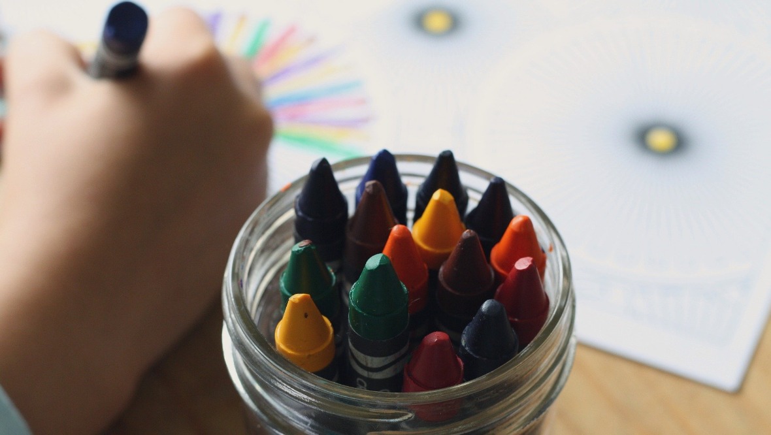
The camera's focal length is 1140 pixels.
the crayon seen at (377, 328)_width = 11 mm
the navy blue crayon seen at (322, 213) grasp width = 10 mm
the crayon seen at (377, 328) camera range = 207 mm
